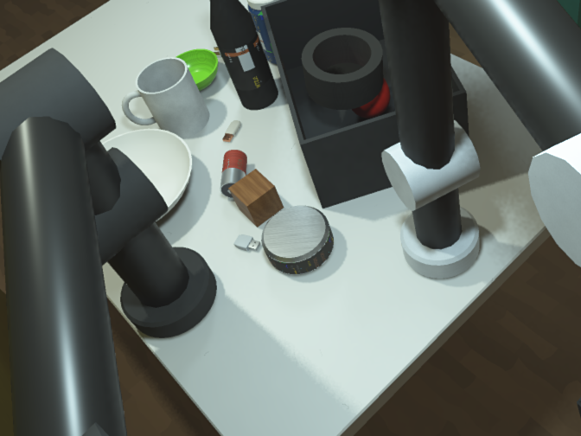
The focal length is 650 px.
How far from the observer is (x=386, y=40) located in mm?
512

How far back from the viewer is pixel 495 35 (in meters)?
0.339

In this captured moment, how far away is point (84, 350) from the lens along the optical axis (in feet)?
1.394

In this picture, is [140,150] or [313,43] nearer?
[313,43]

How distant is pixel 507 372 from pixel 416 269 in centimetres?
74.2

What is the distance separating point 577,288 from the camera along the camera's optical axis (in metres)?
1.422

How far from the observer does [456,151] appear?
61.0 cm

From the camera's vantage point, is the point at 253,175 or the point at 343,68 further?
the point at 343,68

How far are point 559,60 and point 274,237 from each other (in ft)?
1.648

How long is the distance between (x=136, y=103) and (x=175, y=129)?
14.0 centimetres

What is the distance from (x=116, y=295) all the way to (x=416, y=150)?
44.6 cm

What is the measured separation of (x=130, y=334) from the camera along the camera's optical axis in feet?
5.459

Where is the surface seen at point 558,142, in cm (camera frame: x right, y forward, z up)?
(13.3, 31.5, 3.8)

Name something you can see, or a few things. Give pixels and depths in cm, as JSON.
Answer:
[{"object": "block", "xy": [256, 197], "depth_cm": 81.7}, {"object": "mug", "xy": [171, 103], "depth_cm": 93.7}, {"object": "USB stick", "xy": [232, 131], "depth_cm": 96.3}]

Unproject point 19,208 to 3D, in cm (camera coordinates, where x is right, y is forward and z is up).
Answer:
(-19.6, 48.2, 0.7)

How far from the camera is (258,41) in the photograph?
921 mm

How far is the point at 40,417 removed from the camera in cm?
39.7
